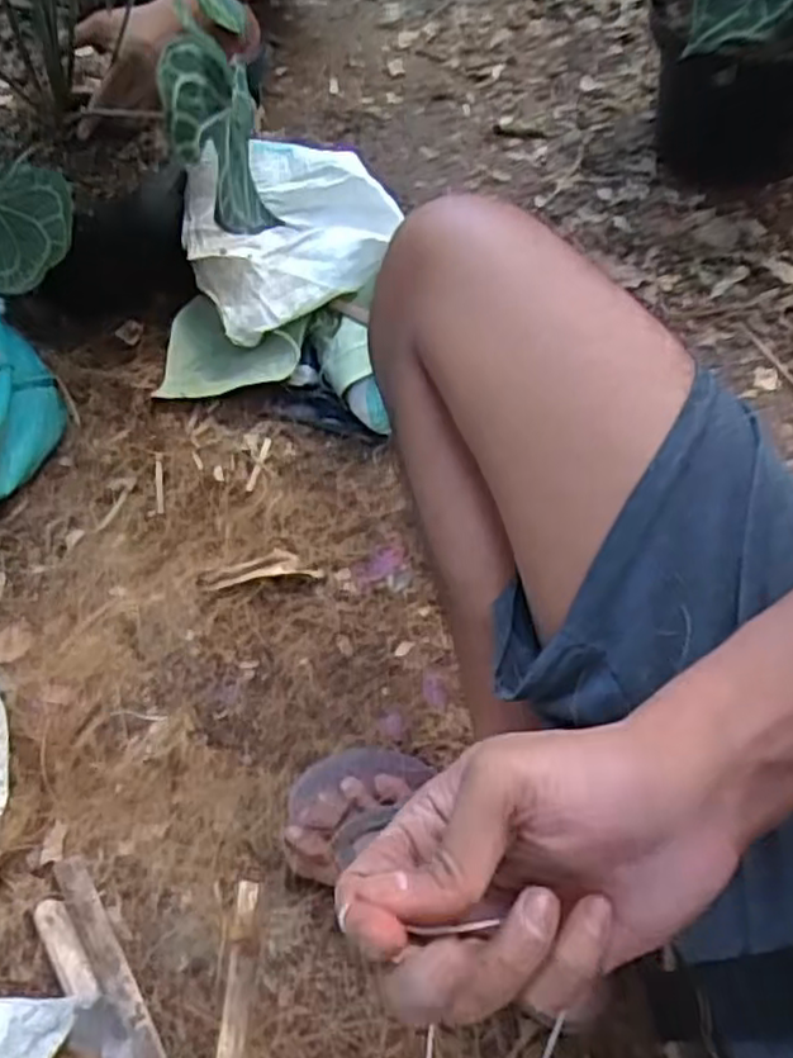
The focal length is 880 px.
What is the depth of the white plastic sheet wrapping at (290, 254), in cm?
94.0
